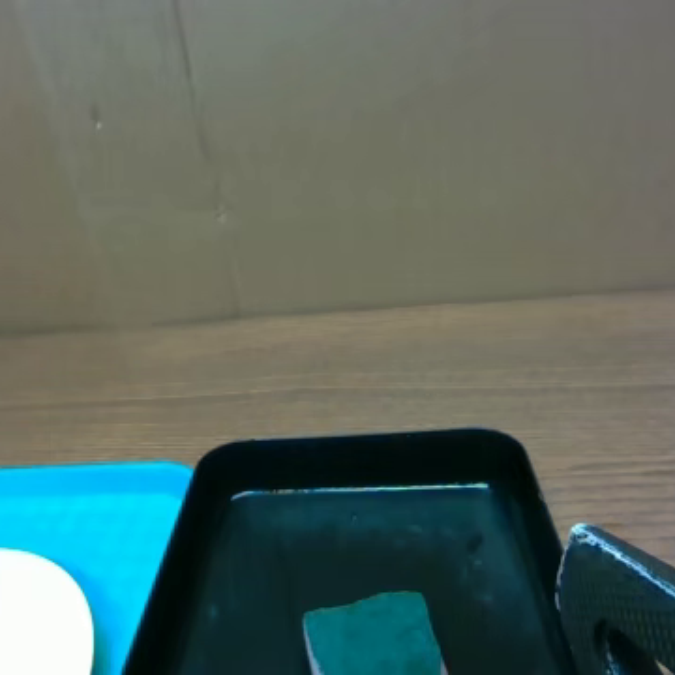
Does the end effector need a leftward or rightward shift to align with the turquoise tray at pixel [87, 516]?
Left.

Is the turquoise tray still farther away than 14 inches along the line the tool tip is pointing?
No.

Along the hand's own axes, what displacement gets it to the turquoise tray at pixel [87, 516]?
4.6 inches to the left, 7.8 inches down, 9.3 inches forward.

